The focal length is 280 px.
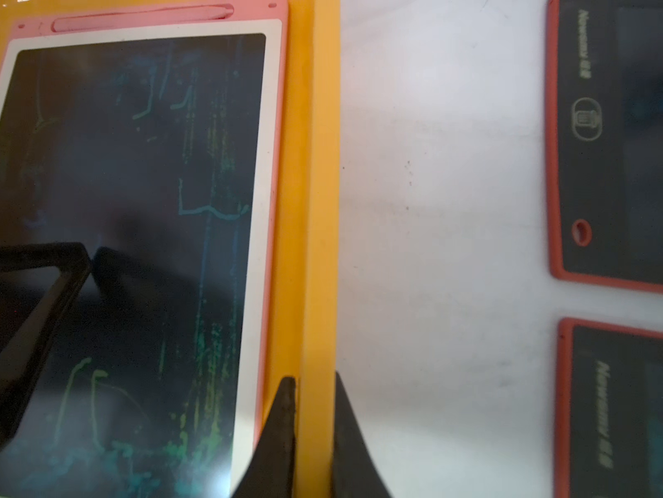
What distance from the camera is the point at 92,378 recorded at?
0.119m

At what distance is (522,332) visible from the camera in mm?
132

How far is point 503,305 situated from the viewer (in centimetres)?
13.4

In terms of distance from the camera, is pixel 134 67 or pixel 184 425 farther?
pixel 134 67

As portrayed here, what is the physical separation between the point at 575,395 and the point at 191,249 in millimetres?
175

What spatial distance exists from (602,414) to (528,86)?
14.1cm

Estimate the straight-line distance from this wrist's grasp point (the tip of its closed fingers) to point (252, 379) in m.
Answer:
0.034

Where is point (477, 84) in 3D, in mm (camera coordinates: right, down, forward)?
(75, -80, 150)

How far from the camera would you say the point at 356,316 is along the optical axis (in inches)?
5.27

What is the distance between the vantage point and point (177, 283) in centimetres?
12.5

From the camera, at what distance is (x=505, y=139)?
0.477 ft

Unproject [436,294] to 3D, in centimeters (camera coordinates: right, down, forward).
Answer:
(4.8, 1.9, 13.5)

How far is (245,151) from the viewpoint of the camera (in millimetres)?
132

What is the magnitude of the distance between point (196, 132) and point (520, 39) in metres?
0.176

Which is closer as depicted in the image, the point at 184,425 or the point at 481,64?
the point at 184,425

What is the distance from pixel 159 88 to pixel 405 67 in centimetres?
13.3

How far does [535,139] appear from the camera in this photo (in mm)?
145

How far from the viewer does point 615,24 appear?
0.153m

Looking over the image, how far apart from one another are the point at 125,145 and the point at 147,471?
14.3 cm

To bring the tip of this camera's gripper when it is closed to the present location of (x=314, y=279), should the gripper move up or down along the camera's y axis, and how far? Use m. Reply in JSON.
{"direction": "up", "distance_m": 0.040}

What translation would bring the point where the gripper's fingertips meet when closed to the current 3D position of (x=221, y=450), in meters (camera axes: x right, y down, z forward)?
(-0.037, 0.031, 0.019)

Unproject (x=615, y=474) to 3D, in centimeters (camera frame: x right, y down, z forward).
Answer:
(10.9, 8.2, 12.4)

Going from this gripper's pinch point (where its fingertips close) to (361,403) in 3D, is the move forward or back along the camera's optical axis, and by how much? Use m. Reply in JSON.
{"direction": "forward", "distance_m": 0.032}

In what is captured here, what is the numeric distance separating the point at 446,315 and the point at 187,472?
0.129m
